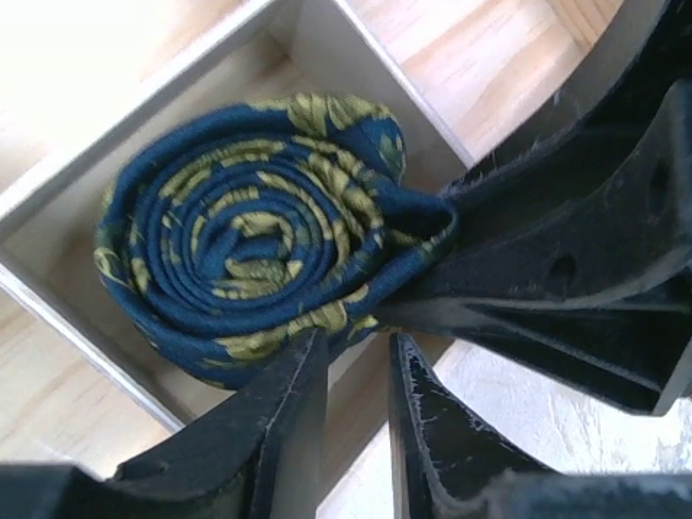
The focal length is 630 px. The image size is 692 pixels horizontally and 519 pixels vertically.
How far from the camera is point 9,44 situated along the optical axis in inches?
7.21

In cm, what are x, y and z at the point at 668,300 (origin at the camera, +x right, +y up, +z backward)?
(5.2, -0.7, -9.7)

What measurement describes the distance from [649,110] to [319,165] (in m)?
0.079

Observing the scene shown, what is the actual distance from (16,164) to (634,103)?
0.165m

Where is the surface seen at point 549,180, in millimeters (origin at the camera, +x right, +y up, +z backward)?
(46, 18, -138)

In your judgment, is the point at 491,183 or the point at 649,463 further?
the point at 649,463

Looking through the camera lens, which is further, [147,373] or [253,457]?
[147,373]

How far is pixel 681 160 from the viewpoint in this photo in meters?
0.072

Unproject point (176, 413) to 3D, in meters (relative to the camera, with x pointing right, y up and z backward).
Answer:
(-0.049, -0.045, -0.188)

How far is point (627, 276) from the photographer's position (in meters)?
0.090

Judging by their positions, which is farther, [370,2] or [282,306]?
[370,2]

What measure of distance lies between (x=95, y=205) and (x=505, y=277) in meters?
0.126

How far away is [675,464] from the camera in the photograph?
29.3 cm

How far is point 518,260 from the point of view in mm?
123

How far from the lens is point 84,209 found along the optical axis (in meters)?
0.189

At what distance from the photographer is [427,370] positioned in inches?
4.40

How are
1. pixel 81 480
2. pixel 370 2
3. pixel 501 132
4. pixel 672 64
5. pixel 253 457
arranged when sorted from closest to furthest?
pixel 81 480
pixel 253 457
pixel 672 64
pixel 370 2
pixel 501 132

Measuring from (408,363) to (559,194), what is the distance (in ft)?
0.179

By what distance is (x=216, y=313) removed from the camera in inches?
6.10

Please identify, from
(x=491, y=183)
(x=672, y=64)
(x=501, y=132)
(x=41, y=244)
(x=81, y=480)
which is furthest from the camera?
(x=501, y=132)

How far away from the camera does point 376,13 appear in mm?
227

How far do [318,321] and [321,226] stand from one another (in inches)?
0.98

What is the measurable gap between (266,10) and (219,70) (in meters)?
0.038
